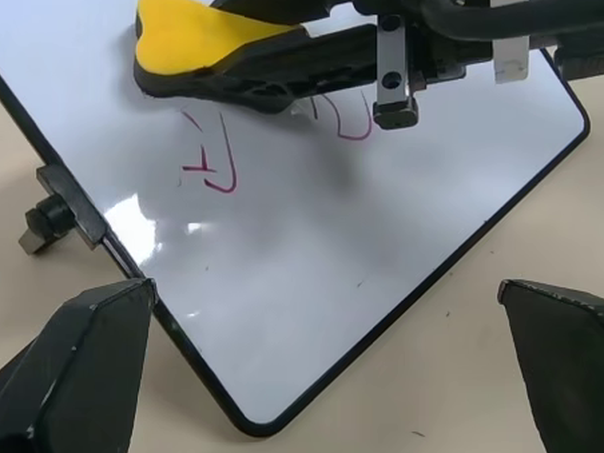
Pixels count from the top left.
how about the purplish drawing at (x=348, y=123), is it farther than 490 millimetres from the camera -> No.
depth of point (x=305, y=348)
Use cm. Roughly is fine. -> 21 centimetres from the camera.
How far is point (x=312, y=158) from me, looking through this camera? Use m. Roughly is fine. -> Approximately 0.23 metres.
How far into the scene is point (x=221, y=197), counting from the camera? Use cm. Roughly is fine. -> 21 centimetres.
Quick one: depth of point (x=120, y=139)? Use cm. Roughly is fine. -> It's roughly 19 centimetres from the lens.
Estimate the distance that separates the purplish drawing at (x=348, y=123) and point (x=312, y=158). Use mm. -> Somewhere around 28 millimetres.
